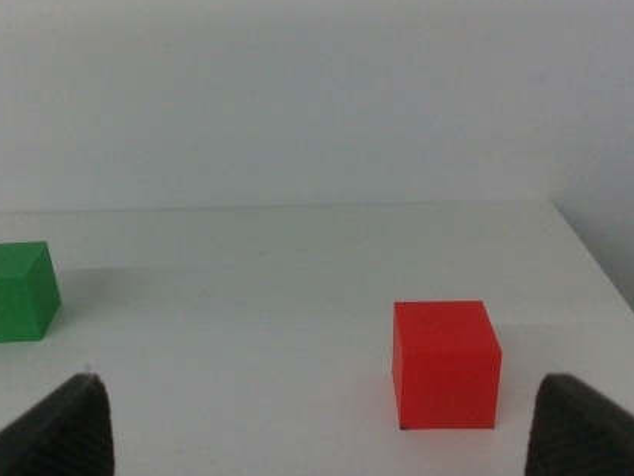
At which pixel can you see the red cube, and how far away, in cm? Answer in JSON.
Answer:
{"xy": [445, 363], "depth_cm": 35.3}

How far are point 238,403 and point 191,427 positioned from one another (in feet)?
0.102

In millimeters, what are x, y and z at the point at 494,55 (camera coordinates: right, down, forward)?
(150, -154, 594)

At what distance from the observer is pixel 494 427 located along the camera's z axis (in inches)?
14.82

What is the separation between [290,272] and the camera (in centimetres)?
52.3

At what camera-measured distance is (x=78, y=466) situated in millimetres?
98

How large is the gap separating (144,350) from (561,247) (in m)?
0.337

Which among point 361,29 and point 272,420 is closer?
point 272,420

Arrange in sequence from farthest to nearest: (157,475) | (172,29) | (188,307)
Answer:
(172,29)
(188,307)
(157,475)

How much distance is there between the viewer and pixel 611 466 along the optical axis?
0.094 m

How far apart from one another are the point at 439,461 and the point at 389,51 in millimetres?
357

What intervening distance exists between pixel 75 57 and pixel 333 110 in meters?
0.223

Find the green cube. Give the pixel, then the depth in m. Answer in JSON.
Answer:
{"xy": [2, 292], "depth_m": 0.440}

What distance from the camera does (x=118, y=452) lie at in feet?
1.170

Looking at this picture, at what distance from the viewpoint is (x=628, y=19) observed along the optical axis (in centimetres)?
58.4

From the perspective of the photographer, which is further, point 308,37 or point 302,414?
point 308,37

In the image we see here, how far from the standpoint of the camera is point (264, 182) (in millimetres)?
633

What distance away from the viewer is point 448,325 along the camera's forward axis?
373 millimetres

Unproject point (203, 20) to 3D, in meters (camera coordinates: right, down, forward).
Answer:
(-0.093, -0.178, 0.563)
